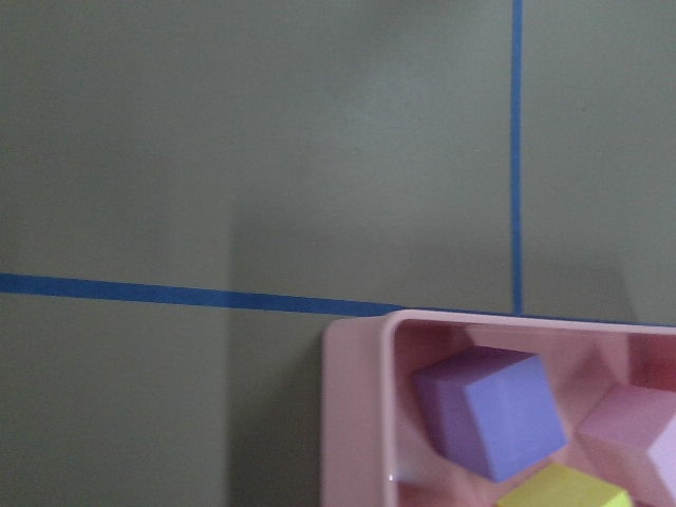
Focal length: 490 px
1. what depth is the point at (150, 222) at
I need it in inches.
11.1
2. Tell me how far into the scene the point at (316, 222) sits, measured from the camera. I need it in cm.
32.0
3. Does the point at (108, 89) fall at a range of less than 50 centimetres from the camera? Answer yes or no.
Yes
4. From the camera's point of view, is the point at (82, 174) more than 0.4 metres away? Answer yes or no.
No
